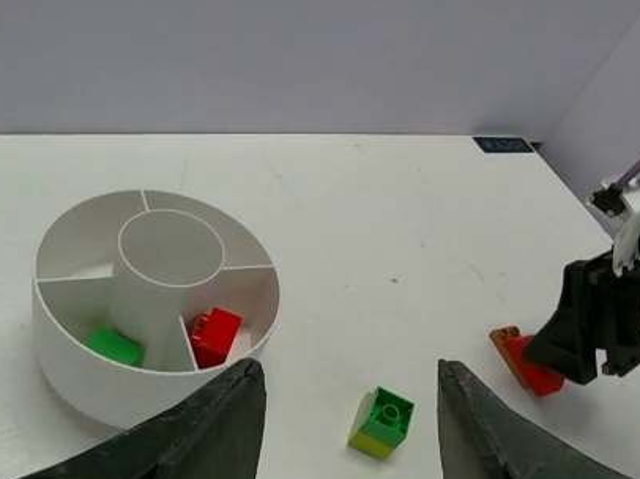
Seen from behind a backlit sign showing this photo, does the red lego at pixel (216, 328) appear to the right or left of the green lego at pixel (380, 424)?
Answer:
Right.
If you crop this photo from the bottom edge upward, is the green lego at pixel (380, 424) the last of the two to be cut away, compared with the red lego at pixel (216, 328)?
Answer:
No.
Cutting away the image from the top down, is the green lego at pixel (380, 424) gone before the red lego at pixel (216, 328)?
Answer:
No.
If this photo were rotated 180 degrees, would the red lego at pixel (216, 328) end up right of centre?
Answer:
Yes.
